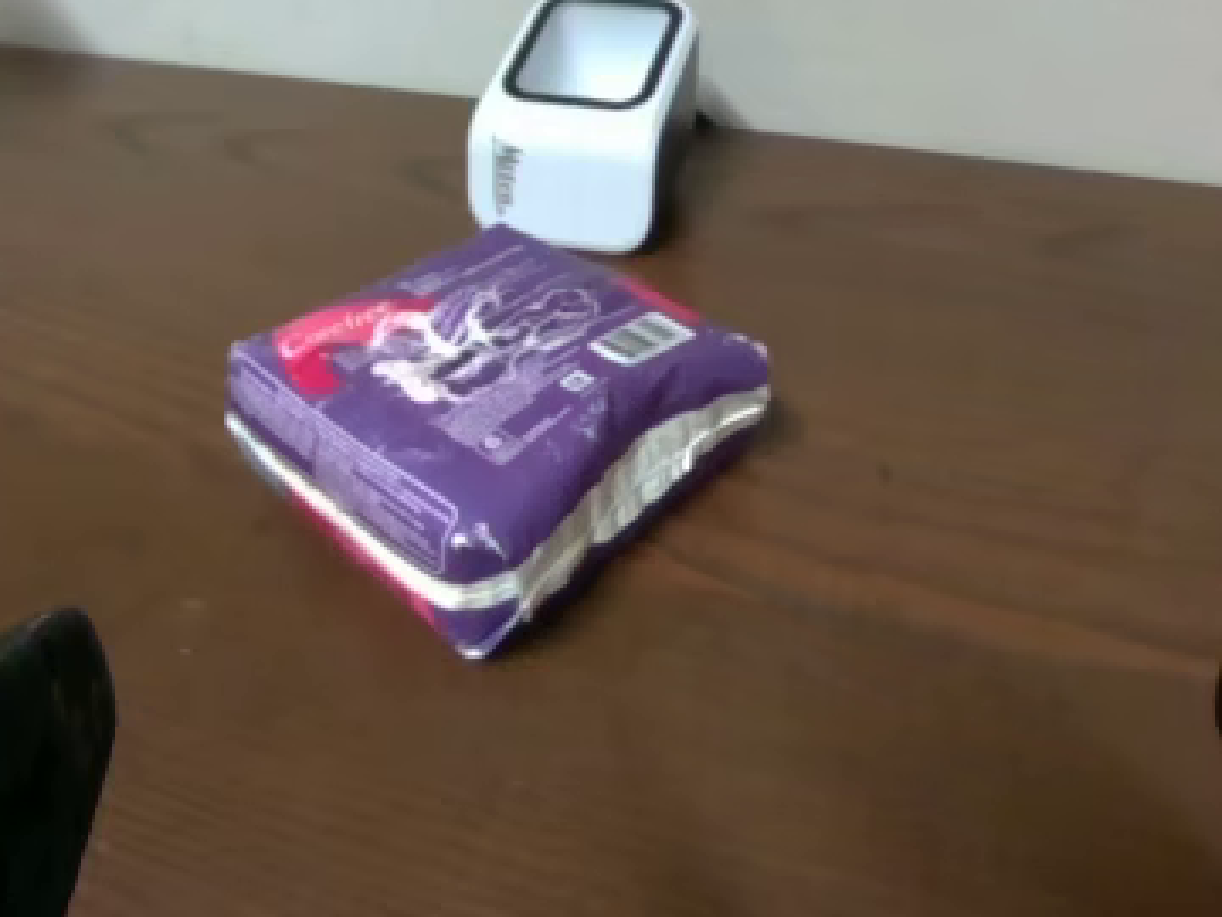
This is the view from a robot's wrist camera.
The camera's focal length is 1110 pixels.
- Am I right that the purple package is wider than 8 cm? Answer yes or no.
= Yes.
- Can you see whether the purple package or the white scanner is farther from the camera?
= white scanner
